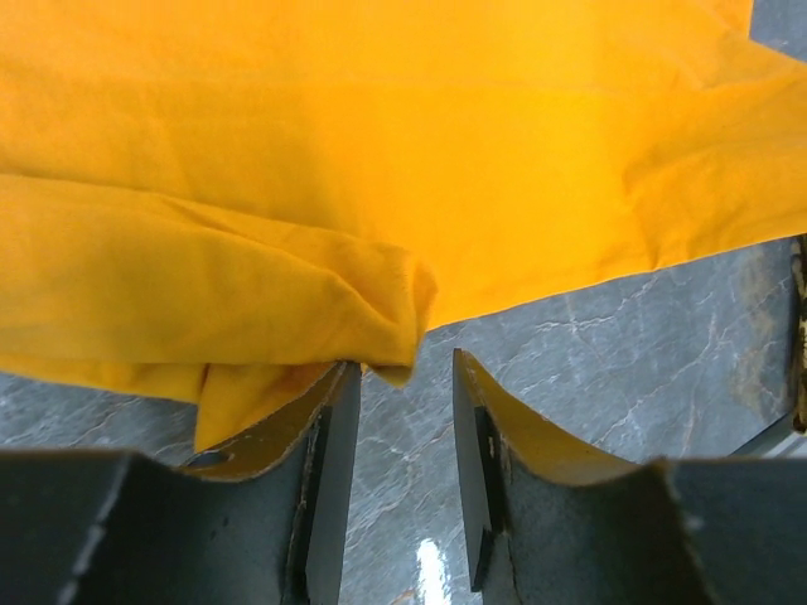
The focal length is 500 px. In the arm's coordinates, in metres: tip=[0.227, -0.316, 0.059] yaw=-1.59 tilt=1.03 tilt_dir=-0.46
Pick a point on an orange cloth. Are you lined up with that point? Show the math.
Orange cloth: pixel (231, 177)
Going straight down, the gripper lands at: (399, 365)
Error right in the image ≈ -0.039 m
Error up in the image ≈ 0.061 m
Image right, in the arm's axes = (cos(yaw), sin(yaw)) = (cos(-1.59), sin(-1.59)) = (-0.019, -1.000)
Image up, in the arm's axes = (-sin(yaw), cos(yaw)) = (1.000, -0.019)
Move = error right · image right + error up · image up = -0.039 · (-0.019, -1.000) + 0.061 · (1.000, -0.019) = (0.062, 0.038) m
New position = tip + move = (0.227, -0.316) + (0.062, 0.038) = (0.289, -0.278) m
Length of the move = √(0.062² + 0.038²) = 0.073 m
Lined up (within 0.02 m)? 0.073 ≥ 0.02, so no
